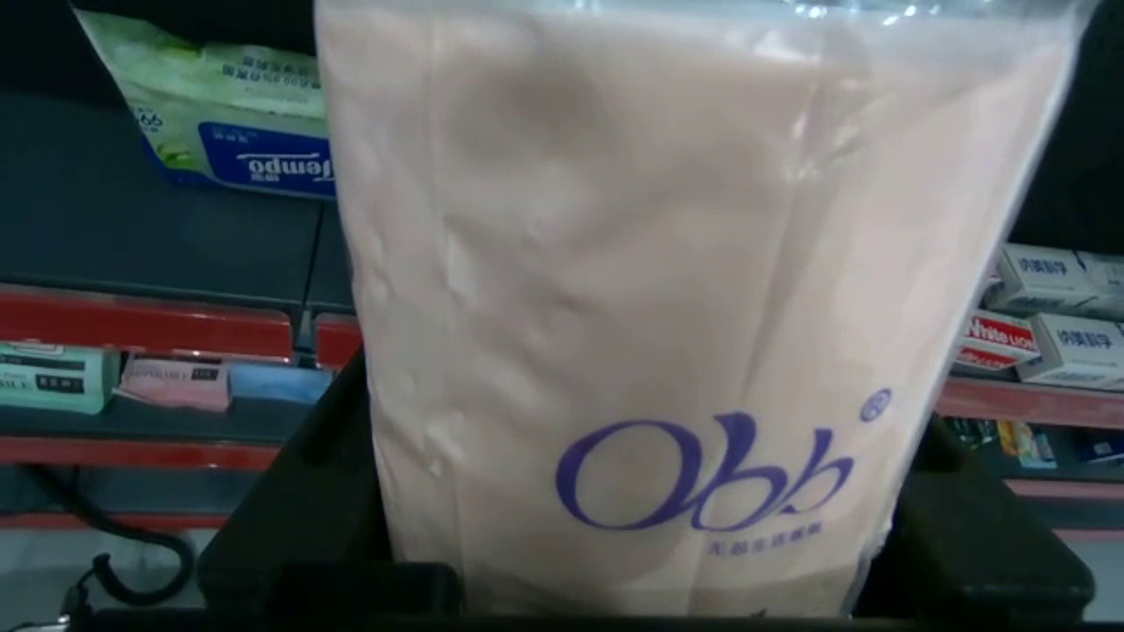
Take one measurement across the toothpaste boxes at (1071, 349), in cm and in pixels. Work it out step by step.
Real size ≈ 6.7 cm
Opposite edges: (1068, 387), (1075, 319)
Size in the image = √((1075 - 1068)² + (387 - 319)²) = 68 px
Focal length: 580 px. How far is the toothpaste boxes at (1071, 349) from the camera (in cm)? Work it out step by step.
Depth = focal length · real size / size in the image = 580 · 6.7 / 68 = 57.1 cm
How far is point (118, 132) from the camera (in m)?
0.388
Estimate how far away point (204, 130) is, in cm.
33.3
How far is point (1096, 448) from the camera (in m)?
1.023
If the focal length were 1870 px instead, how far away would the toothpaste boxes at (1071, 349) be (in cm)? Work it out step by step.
Depth = focal length · real size / size in the image = 1870 · 6.7 / 68 = 184.2 cm
